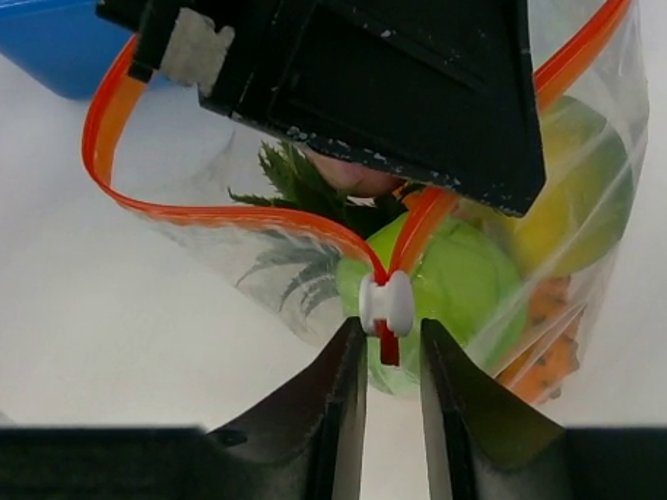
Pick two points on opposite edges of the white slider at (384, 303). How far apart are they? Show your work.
Real size ≈ 1.3 cm
Endpoints: (359, 303), (413, 303)
Size in pixels = 413 - 359 = 54 px
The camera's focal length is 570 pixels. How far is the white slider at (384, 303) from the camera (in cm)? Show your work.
Distance = focal length × real size / size in pixels = 570 × 1.3 / 54 = 13.7 cm
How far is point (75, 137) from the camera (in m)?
0.43
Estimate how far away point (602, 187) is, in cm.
19.4
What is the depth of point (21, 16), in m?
0.33
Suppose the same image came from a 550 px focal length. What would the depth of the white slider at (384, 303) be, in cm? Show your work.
Distance = focal length × real size / size in pixels = 550 × 1.3 / 54 = 13.2 cm
